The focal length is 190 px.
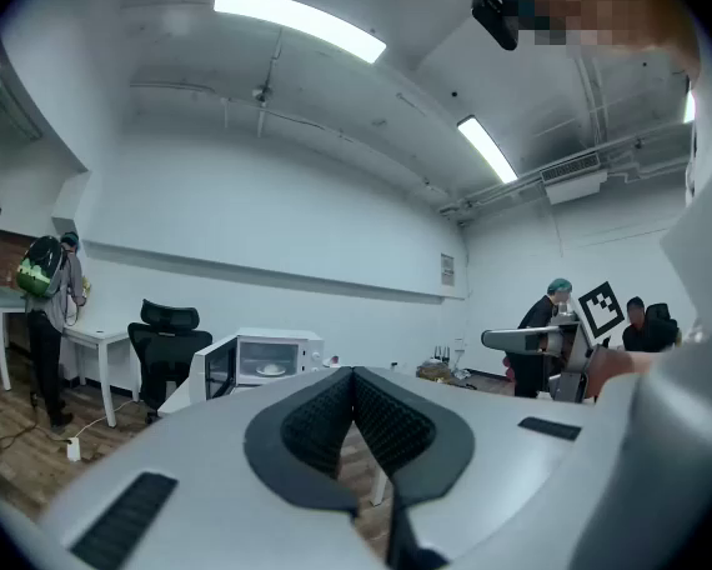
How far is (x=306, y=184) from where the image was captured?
6.516 feet

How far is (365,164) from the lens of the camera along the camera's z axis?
2328 mm

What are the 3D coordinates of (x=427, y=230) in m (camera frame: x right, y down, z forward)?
(1.213, -0.909, 3.007)

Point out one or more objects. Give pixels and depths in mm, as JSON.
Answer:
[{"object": "microwave", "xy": [267, 359], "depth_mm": 1049}]

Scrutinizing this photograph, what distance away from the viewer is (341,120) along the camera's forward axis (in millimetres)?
1782

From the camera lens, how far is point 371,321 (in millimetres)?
2462

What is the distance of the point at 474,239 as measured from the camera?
343.2 cm

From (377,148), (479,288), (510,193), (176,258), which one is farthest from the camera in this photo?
(479,288)

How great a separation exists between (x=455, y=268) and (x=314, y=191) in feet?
9.198

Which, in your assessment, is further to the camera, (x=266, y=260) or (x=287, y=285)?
(x=287, y=285)

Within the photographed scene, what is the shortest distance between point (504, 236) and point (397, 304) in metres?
2.385

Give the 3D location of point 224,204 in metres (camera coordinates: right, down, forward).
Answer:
(-1.290, -0.786, 1.528)

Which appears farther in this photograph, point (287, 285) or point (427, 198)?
point (427, 198)

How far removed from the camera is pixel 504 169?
169.2cm

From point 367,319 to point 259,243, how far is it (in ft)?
5.178

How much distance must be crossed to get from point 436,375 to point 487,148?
3.024 metres

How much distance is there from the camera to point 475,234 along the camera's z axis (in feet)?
11.184

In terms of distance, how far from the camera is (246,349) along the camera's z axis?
1.002 meters
